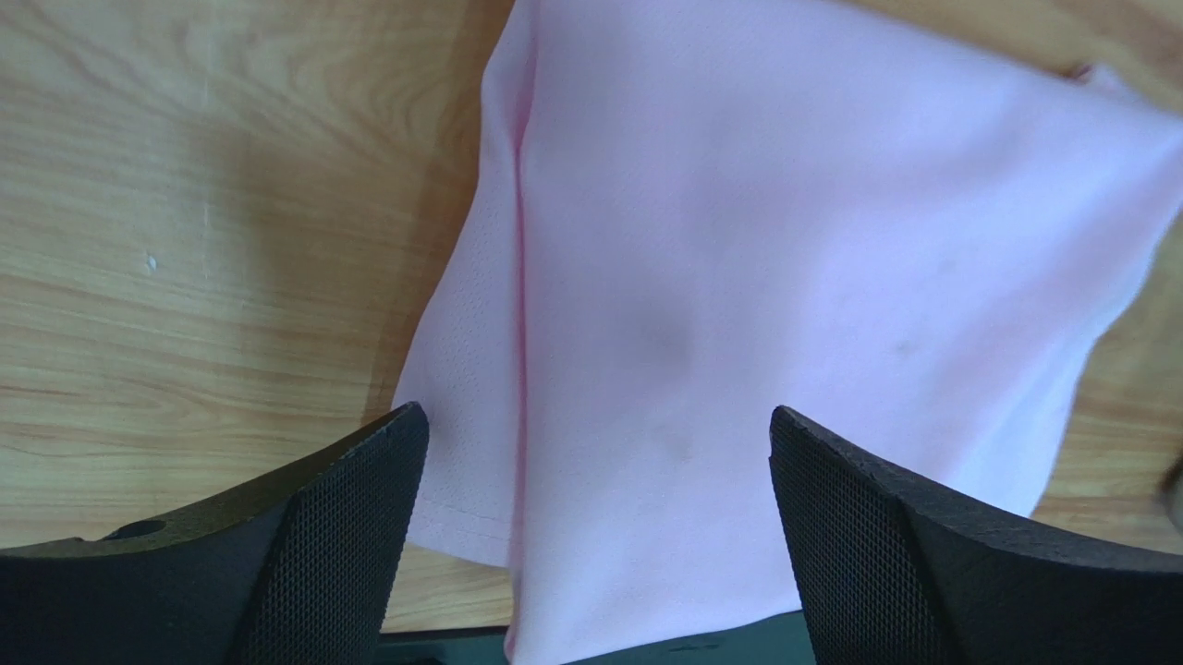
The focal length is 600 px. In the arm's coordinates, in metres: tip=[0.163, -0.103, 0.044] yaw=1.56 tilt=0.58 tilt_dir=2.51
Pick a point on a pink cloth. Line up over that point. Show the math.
Pink cloth: at (823, 218)
Going straight down, the gripper lands at: (571, 379)
Error right in the picture ≈ 0.079 m
Error up in the picture ≈ 0.040 m
Picture right, in the arm's axes = (cos(yaw), sin(yaw)) = (cos(1.56), sin(1.56)) = (0.011, 1.000)
Picture up, in the arm's axes = (-sin(yaw), cos(yaw)) = (-1.000, 0.011)
Move = error right * picture right + error up * picture up = 0.079 * (0.011, 1.000) + 0.040 * (-1.000, 0.011) = (-0.039, 0.079) m
New position = tip + move = (0.163, -0.103) + (-0.039, 0.079) = (0.124, -0.024) m
Length of the move = sqrt((-0.039)^2 + 0.079^2) = 0.088 m
Lined up before the move (within 0.02 m)? 0.088 >= 0.02, so no
